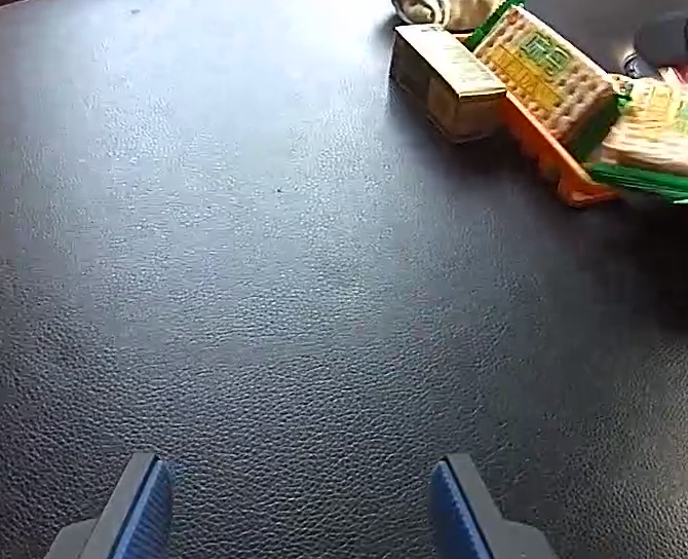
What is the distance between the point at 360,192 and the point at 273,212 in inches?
1.63

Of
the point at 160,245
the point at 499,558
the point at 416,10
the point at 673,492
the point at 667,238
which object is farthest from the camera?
the point at 416,10

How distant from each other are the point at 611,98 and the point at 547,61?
0.143ft

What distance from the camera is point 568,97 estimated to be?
28.7cm

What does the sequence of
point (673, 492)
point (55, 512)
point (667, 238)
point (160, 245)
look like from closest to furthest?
point (55, 512) → point (673, 492) → point (160, 245) → point (667, 238)

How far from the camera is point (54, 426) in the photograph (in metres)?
0.190

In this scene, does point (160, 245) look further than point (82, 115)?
No

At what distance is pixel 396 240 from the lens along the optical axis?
26.3cm

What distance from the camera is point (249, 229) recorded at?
0.258m

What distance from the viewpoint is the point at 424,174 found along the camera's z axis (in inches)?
11.55

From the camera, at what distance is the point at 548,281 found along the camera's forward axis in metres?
0.257

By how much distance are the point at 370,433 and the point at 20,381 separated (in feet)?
0.405

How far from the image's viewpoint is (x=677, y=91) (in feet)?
0.882

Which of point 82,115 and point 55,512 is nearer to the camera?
point 55,512

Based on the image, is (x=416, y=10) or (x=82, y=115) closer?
(x=82, y=115)

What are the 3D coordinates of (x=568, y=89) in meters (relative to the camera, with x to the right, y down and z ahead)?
(0.112, -0.094, 0.289)

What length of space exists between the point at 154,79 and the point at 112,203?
104 millimetres

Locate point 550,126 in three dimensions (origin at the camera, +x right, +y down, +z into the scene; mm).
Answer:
(100, -73, 287)

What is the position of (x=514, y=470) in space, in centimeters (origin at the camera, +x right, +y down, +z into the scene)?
(5.8, 6.3, 19.9)

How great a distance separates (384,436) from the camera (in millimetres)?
203

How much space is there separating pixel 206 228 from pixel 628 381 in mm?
181

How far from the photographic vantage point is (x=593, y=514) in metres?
0.190
